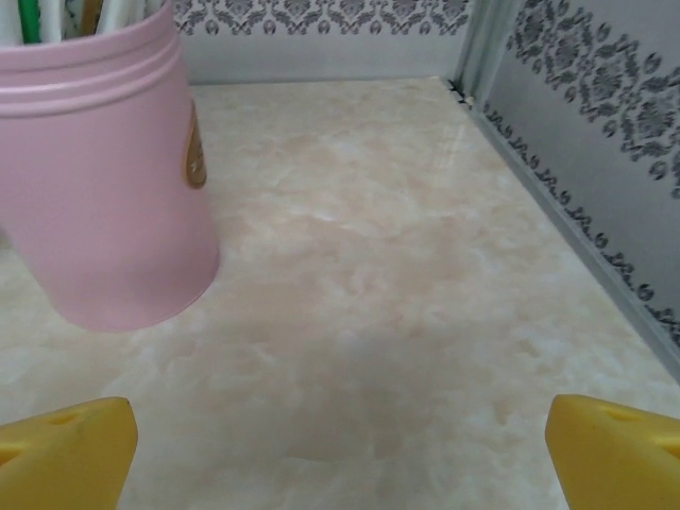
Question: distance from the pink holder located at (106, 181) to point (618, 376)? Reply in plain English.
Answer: Looks like 29.1 cm.

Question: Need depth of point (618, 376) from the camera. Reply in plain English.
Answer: Depth: 24.7 cm.

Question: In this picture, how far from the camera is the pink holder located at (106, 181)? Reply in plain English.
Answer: Around 17.0 cm.

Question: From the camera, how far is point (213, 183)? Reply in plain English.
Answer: It's 33.3 cm away.

